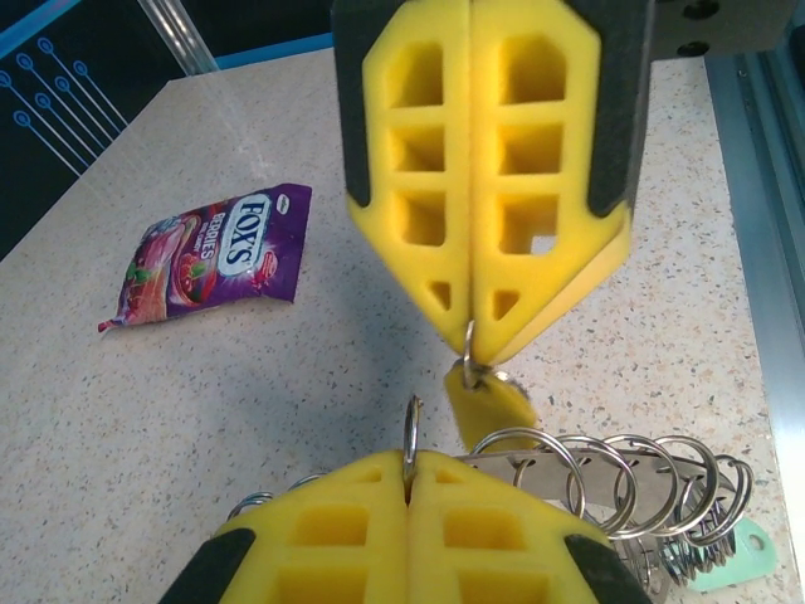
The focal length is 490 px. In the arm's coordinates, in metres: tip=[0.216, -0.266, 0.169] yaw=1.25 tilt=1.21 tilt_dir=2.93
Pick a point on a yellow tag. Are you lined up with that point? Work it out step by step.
Yellow tag: at (489, 403)
Spot straight below the gripper: below the image
Error right in the image ≈ 0.016 m
Error up in the image ≈ 0.019 m
Image right, in the arm's axes = (cos(yaw), sin(yaw)) = (cos(1.25), sin(1.25)) = (0.315, 0.949)
Image up, in the arm's axes = (-sin(yaw), cos(yaw)) = (-0.949, 0.315)
Move = error right * image right + error up * image up = 0.016 * (0.315, 0.949) + 0.019 * (-0.949, 0.315) = (-0.013, 0.021) m
Goal = tip + move = (0.216, -0.266) + (-0.013, 0.021) = (0.203, -0.245) m
Length of the move = sqrt((-0.013)^2 + 0.021^2) = 0.025 m
Lined up (within 0.02 m)? 0.025 >= 0.02, so no
